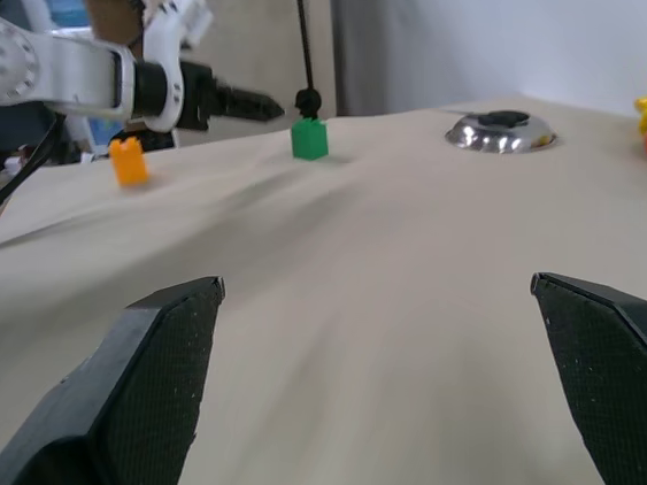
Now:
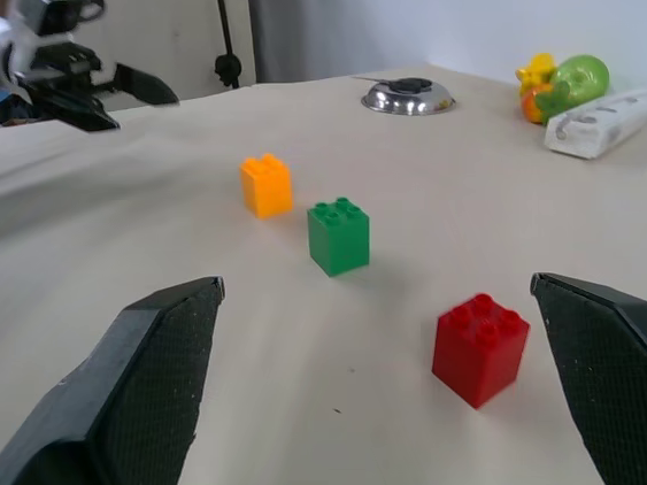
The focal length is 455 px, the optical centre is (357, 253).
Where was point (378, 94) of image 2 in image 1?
[465, 129]
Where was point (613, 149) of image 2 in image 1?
out of view
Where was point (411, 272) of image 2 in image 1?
[511, 381]
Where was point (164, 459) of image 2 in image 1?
on the gripper
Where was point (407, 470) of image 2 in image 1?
out of view
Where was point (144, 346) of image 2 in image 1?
on the gripper
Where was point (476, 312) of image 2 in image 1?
out of view
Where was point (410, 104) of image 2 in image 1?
[503, 140]
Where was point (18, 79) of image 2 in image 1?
moved
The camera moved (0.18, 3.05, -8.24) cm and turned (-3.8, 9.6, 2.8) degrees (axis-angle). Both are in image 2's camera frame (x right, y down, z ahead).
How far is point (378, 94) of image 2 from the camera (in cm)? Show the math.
Match in image 1: (465, 129)
Lens distortion: small
With the camera's turn undone = (465, 129) rotated by (3.8, -9.6, -2.8) degrees = (381, 96)
Parallax in x = 381 - 378 = 3 px, too small to triangulate
Depth: about 66.9 cm
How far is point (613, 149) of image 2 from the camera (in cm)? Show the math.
Match in image 1: out of view, so can't triangulate
Depth: about 51.2 cm
